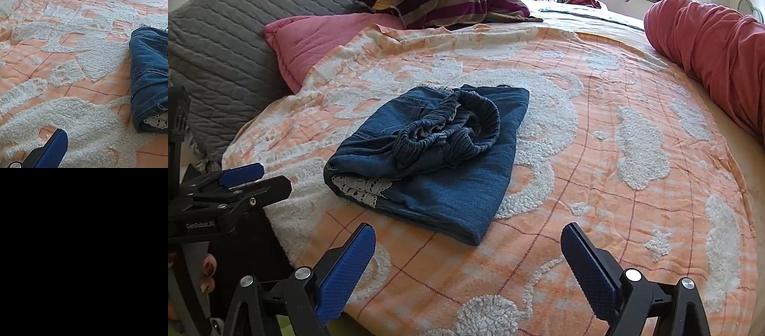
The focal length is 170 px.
Query: which one closer to camera, the bedspread at 71,75 or the spot at 91,30?
Result: That's the bedspread at 71,75.
Query: which one closer to camera, the spot at 96,44 or the spot at 124,74?
Result: That's the spot at 124,74.
Query: which one closer to camera, the spot at 139,47 or the spot at 78,47?
Result: That's the spot at 139,47.
Query: which one closer to camera, the spot at 102,142 or the spot at 93,86?
Result: That's the spot at 102,142.
Query: Could you work out the distance between the bedspread at 71,75 and the spot at 102,142? Report lengths in cm.
Result: Straight line: 11.9 centimetres.
